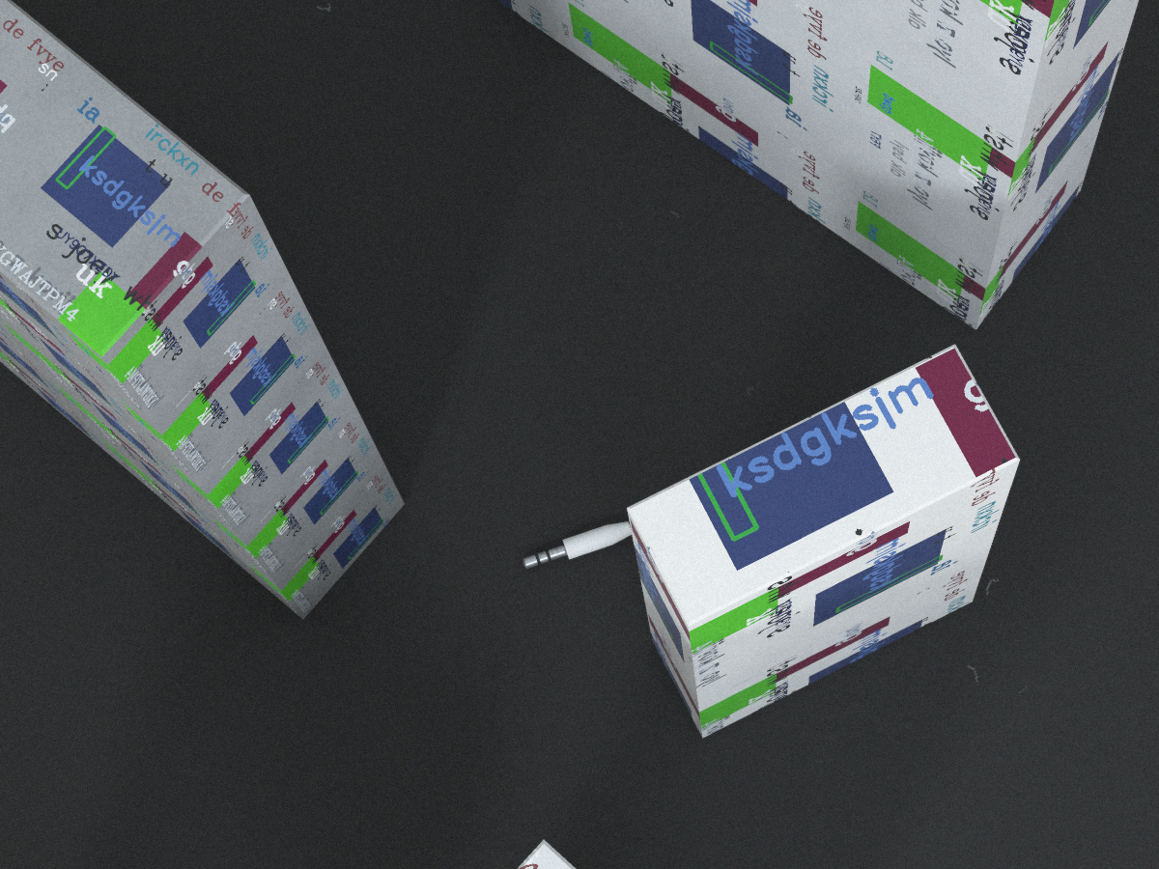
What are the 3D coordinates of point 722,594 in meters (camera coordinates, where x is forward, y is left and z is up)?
(0.754, -0.036, -0.040)

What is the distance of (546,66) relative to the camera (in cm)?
98.8

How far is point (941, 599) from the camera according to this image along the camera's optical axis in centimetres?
90.1

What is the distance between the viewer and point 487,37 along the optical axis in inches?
39.06

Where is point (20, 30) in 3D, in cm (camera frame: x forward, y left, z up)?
(67.8, 12.7, 9.2)

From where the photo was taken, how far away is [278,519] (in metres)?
0.850

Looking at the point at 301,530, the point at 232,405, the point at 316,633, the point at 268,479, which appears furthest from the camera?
the point at 316,633

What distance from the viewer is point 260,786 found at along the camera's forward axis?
93.3 cm

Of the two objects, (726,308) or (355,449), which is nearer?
(355,449)

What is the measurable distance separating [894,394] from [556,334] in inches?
8.63

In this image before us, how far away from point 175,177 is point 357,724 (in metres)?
0.308

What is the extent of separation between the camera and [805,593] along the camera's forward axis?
78.8 centimetres

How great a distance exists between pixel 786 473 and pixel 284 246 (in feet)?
0.893

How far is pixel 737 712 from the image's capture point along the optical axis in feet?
2.997

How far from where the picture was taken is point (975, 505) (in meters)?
0.788

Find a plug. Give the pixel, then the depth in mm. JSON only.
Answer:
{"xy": [582, 544], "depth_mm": 940}

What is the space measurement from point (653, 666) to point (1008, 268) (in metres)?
0.166

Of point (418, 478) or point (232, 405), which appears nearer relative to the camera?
point (232, 405)
